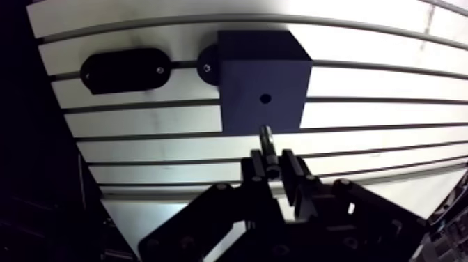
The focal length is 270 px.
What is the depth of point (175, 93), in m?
0.299
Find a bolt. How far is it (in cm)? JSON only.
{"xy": [207, 68], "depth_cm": 26.9}
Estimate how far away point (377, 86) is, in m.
0.302
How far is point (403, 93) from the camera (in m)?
0.311
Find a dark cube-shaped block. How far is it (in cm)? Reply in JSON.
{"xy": [265, 60], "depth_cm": 20.2}
